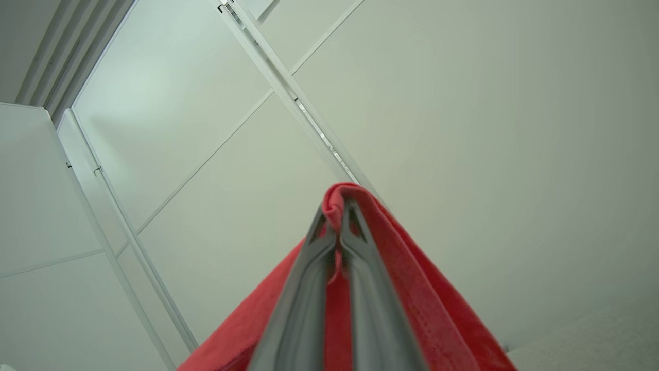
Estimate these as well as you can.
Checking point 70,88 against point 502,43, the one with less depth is point 502,43.
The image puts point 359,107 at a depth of 81.1 centimetres.
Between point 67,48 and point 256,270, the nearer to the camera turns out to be point 256,270.
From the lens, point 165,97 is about 104.6 centimetres away.
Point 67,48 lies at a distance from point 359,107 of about 143.7 centimetres.
